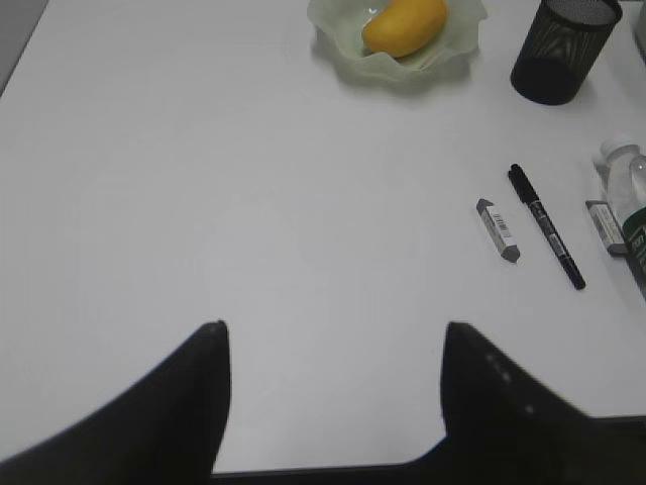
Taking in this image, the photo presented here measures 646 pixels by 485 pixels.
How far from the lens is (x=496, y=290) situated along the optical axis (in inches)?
16.74

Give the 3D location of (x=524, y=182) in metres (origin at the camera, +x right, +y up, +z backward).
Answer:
(0.197, 0.041, -0.488)

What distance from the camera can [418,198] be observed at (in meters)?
0.480

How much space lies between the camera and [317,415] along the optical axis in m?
0.356

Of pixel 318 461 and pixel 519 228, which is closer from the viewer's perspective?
pixel 318 461

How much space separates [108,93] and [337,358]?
381mm

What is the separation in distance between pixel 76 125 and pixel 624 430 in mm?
554

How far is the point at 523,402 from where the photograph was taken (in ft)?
0.270

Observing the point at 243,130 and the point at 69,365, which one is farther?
the point at 243,130

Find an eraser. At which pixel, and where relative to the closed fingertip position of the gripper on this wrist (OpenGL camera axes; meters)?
[497, 228], offset (0.153, 0.032, -0.327)

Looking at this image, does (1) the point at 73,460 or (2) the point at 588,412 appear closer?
(1) the point at 73,460

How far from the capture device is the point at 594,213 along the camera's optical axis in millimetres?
474

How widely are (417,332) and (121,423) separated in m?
0.344

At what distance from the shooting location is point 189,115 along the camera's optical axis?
20.89 inches

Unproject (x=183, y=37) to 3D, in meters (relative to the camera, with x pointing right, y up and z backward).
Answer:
(-0.170, 0.227, -0.609)

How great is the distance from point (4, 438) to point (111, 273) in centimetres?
13.5

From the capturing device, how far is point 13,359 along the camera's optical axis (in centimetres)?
36.9

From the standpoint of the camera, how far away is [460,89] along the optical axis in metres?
0.579
